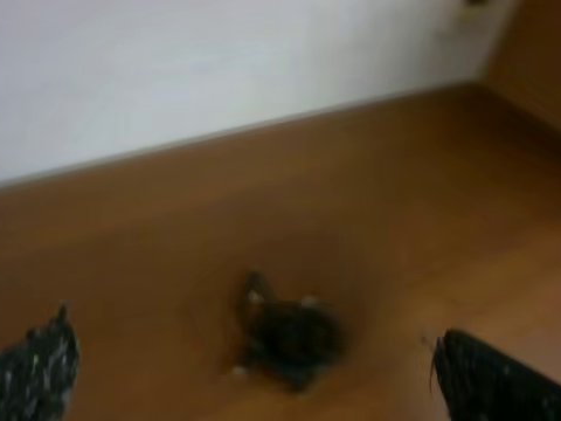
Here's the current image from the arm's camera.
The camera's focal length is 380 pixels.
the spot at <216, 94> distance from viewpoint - 64.6 cm
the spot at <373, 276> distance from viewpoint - 51.3 cm
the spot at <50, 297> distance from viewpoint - 41.4 cm
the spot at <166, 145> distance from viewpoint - 62.3 cm
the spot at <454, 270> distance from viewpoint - 54.4 cm
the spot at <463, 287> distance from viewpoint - 52.8 cm
